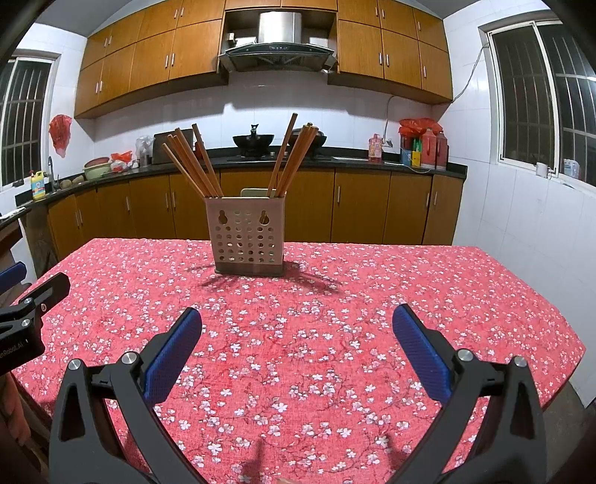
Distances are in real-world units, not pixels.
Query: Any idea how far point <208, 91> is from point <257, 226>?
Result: 198.4 cm
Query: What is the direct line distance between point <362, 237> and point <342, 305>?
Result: 140.5 cm
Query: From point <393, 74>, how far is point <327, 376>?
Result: 203.2 cm
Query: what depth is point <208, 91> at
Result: 163.8 cm
